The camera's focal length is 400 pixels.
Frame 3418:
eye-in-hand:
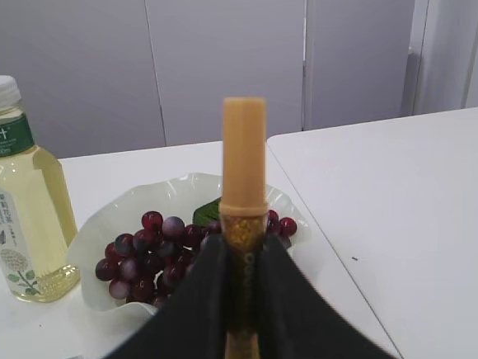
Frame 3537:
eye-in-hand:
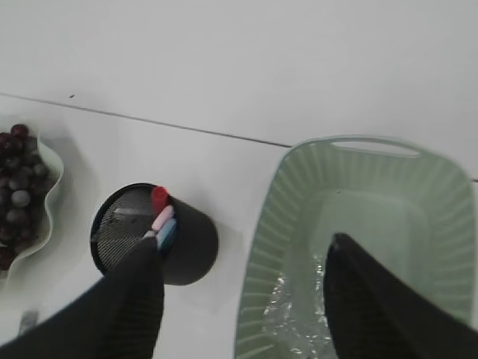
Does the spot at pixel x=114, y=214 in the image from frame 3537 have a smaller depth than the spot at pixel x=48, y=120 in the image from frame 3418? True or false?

true

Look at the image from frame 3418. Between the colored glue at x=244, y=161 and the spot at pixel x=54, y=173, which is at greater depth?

spot at pixel x=54, y=173

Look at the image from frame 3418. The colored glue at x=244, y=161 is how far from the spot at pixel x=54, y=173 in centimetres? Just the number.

31

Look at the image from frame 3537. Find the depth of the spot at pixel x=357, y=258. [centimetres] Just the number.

10

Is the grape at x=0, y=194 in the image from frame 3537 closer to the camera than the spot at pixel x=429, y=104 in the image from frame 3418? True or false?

true

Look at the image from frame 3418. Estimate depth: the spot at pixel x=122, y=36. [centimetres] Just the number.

106

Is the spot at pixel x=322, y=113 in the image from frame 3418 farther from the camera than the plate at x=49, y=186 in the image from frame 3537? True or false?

true

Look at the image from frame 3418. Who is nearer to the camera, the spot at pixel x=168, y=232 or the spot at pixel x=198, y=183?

spot at pixel x=168, y=232

